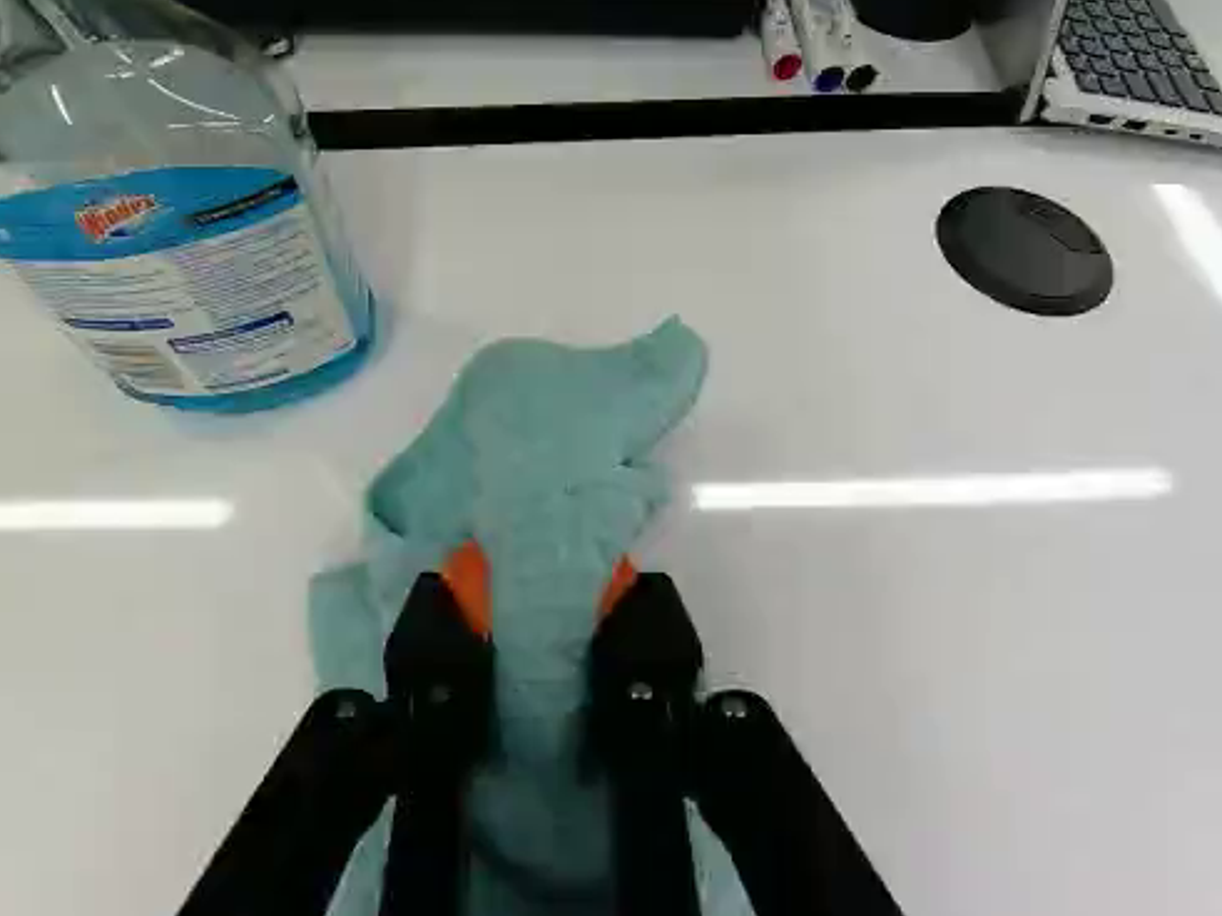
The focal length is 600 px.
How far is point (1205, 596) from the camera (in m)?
0.232
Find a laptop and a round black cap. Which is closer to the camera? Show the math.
Laptop: pixel (1136, 23), depth ≈ 37.2 cm
Round black cap: pixel (1029, 250), depth ≈ 30.9 cm
Comparison: 30.9 < 37.2
Closer to the camera: round black cap
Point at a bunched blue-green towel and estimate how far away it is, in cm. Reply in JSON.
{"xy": [548, 436], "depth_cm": 15.7}
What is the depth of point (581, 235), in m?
0.312
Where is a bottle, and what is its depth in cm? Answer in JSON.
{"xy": [212, 312], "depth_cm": 20.6}
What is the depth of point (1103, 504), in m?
0.249
